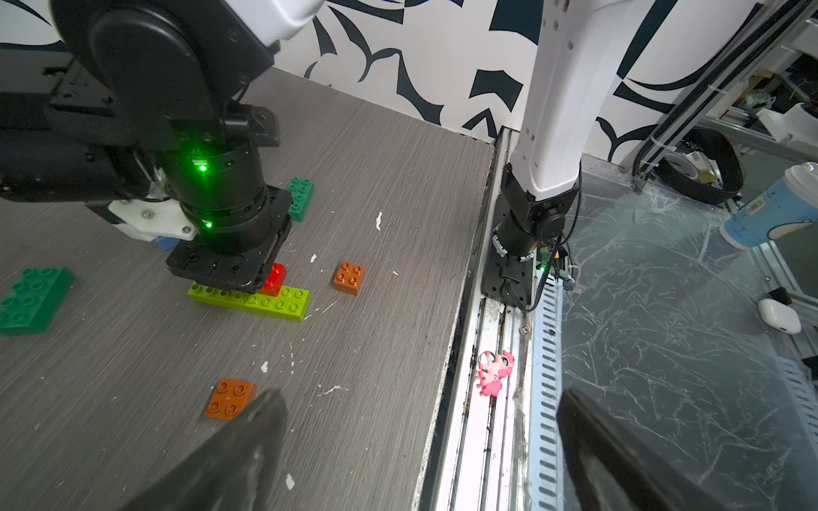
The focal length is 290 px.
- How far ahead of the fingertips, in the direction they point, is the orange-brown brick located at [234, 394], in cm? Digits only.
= 12.5
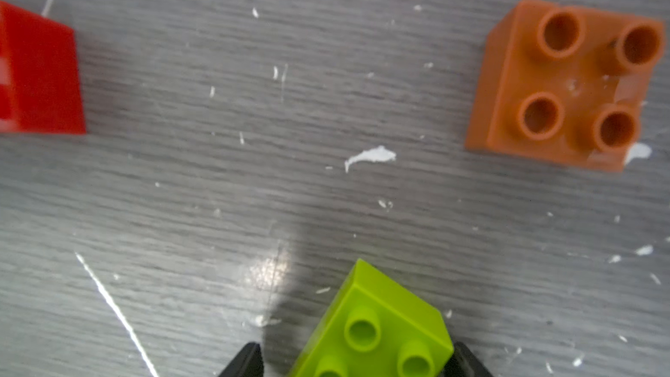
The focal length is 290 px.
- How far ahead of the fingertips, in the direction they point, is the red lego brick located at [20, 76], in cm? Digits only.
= 1.9
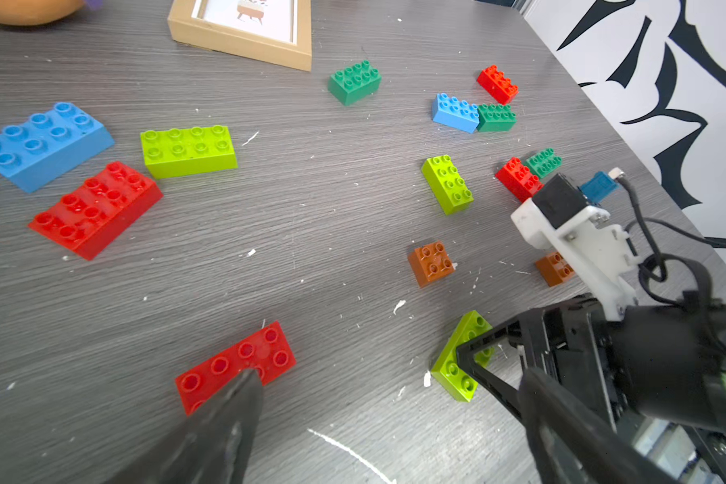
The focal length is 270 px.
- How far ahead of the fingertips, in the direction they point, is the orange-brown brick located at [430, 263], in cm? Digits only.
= 15.4
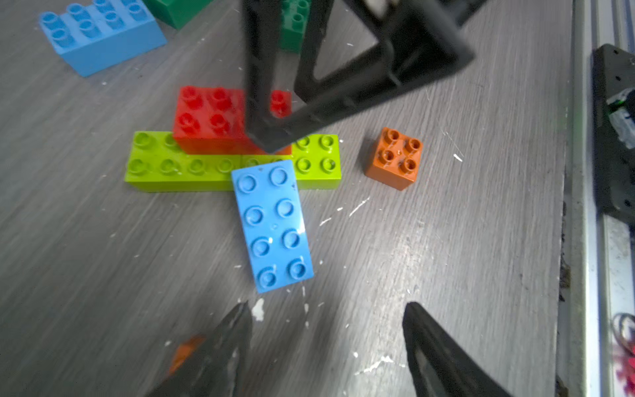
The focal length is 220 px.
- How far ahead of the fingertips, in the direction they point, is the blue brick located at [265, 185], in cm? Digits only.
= 4.4
